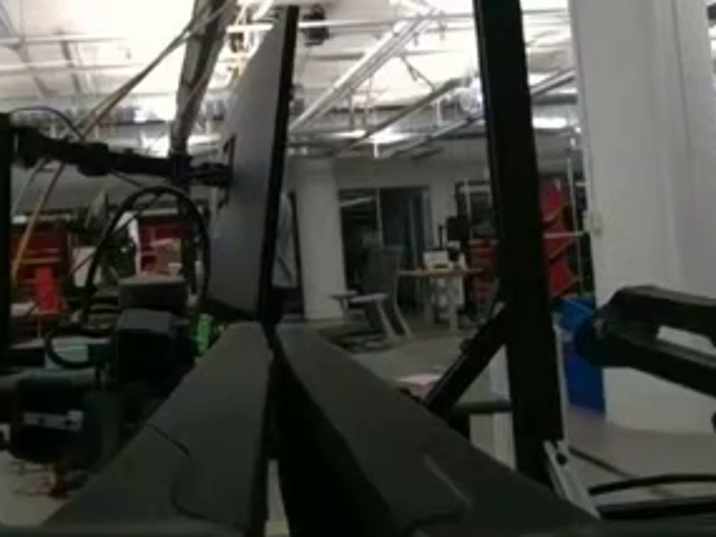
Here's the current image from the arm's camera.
**Question:** Say the depth of pixel (322, 191). Round it.
**Answer:** Pixel (322, 191) lies at roughly 4.5 metres from the camera.

**Question:** Now determine: pixel (659, 61) or pixel (330, 159), which is farther from the camera?
**Answer:** Looking at pixel (659, 61) and pixel (330, 159), the one further back is pixel (330, 159).

**Question:** Camera-to-pixel (337, 146) range? Round it.
**Answer:** The scene depth at pixel (337, 146) is 4.6 metres.

**Question:** Depth order question: does pixel (358, 244) come after pixel (438, 450) going away from the camera? True or false?
**Answer:** True

**Question:** distance pixel (358, 244) and pixel (322, 191)
Round it.
**Answer:** The straight-line distance between pixel (358, 244) and pixel (322, 191) is 0.3 metres.

**Question:** is the camera less than 0.16 metres away from pixel (466, 465)
True or false?
**Answer:** True

